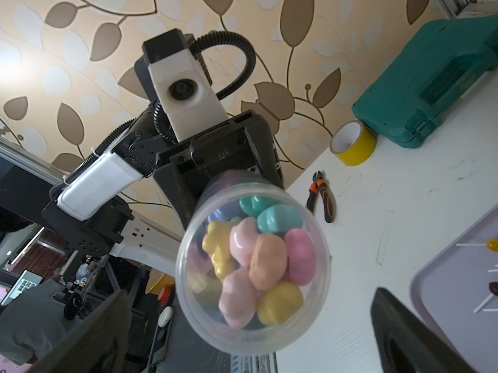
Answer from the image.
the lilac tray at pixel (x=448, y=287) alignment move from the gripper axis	right by 0.254 metres, down by 0.187 metres
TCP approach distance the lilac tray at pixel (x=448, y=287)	0.158 metres
